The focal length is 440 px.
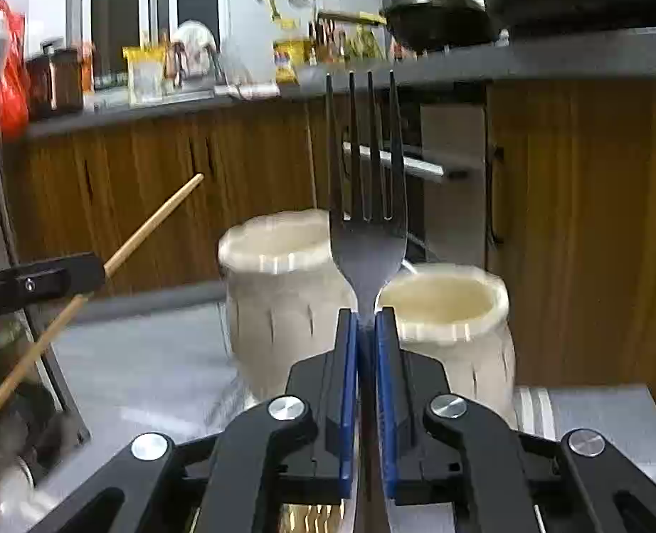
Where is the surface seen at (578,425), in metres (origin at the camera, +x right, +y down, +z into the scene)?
(0.179, 0.123, 0.269)

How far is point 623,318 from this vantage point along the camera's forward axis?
16.15 inches

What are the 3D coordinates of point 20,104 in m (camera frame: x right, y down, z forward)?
(-0.948, -0.453, 1.024)

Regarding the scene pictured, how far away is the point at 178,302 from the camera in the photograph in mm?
1651

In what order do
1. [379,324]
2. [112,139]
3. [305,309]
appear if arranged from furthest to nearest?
[112,139]
[305,309]
[379,324]

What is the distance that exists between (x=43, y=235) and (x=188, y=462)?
67.17 inches

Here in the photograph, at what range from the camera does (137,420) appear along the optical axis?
33.0cm

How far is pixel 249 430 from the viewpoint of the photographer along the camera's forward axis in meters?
0.079

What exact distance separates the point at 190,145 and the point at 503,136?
3.927ft

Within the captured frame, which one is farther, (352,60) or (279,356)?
(352,60)

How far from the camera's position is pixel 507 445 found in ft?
0.234

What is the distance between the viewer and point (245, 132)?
1511 mm

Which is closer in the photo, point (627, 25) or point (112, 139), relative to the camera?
point (627, 25)

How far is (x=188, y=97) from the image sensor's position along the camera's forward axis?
1473 mm

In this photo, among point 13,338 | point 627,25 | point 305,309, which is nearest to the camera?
point 305,309

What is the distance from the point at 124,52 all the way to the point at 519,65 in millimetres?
1906

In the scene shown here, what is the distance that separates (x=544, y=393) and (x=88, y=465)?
35.9cm

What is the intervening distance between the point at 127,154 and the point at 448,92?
1161mm

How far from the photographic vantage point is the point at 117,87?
181.6cm

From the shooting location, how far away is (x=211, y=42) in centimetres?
169.2

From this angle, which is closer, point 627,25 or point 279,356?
point 279,356

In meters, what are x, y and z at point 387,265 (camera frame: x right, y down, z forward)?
(0.017, 0.000, 0.129)

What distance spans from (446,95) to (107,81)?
1.808 meters
